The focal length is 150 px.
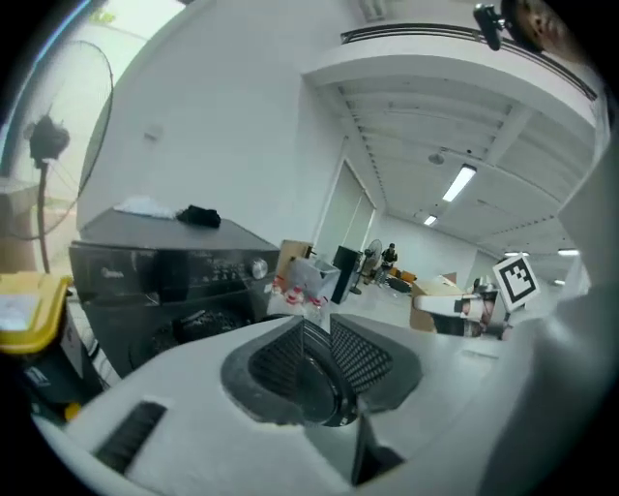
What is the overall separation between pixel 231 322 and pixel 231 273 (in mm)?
178

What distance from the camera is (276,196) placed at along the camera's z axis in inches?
53.73

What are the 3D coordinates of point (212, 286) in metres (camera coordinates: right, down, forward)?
(-0.273, 0.111, 0.344)

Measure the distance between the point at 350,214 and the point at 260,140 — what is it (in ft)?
9.032

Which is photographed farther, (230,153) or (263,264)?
(230,153)

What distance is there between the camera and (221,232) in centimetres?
50.3

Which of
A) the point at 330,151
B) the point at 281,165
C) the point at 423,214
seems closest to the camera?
the point at 281,165

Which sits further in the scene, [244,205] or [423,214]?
[423,214]

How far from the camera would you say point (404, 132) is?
4.923 ft

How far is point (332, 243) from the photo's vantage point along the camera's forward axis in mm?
3129

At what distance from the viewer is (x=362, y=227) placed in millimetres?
4495

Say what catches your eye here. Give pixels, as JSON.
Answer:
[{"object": "washing machine", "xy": [175, 272]}]

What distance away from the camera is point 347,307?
261.6cm

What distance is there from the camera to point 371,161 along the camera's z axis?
2.681 m

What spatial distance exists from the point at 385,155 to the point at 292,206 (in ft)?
6.832

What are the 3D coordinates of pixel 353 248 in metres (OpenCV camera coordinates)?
(1.288, 0.096, 4.503)

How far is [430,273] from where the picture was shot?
455.3cm

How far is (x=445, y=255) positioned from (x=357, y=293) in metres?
4.002
